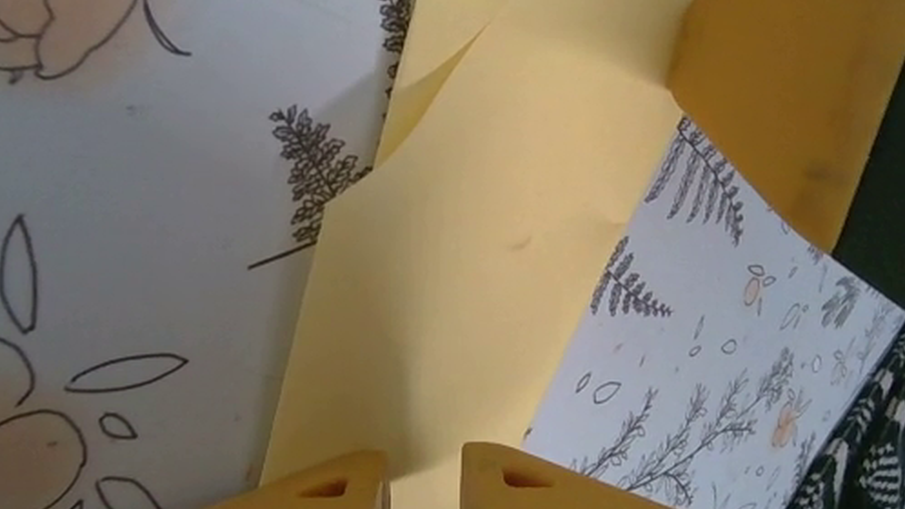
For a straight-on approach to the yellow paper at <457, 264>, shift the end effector 4 millimetres right and 26 millimetres up.
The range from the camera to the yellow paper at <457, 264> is 92 millimetres.
